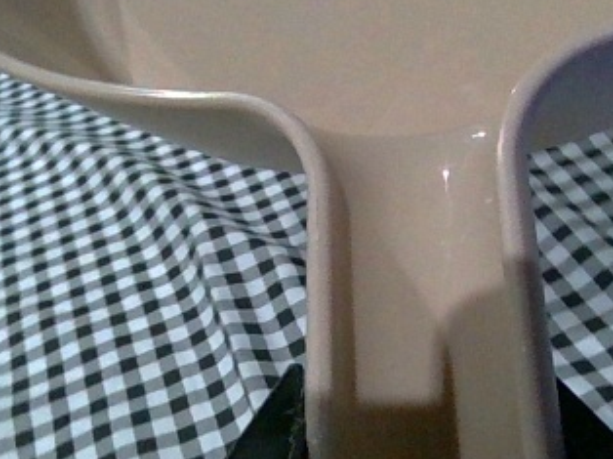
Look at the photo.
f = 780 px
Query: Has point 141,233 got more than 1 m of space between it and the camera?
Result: No.
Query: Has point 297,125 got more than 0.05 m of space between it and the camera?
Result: Yes.
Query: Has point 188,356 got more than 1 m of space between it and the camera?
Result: No.
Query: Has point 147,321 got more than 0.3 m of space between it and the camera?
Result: Yes.
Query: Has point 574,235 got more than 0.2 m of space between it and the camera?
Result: Yes.
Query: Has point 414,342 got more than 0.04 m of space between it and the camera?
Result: Yes.
